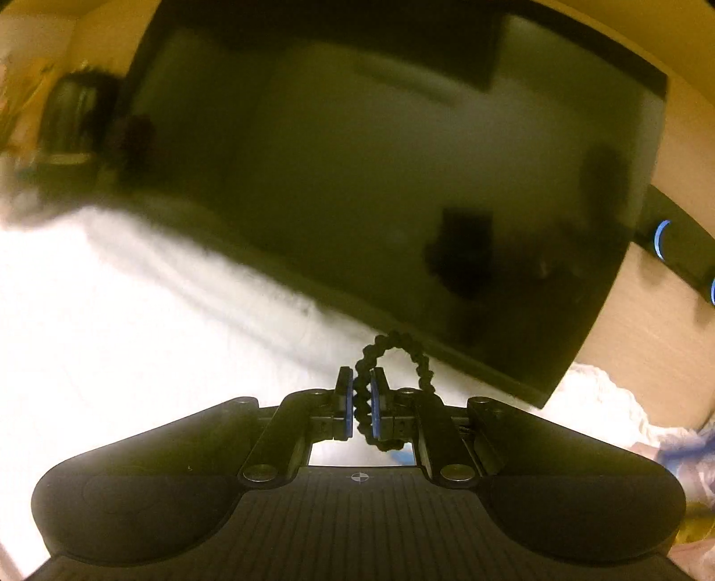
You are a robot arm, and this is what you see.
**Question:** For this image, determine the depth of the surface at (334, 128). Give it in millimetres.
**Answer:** approx. 323 millimetres

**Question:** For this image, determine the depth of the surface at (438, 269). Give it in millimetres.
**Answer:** approx. 331 millimetres

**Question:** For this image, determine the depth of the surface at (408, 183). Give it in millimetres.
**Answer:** approx. 319 millimetres

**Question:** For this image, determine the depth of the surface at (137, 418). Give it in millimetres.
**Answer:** approx. 215 millimetres

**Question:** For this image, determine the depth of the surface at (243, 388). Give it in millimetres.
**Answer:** approx. 274 millimetres

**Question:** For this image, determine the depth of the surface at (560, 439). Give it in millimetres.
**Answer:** approx. 68 millimetres

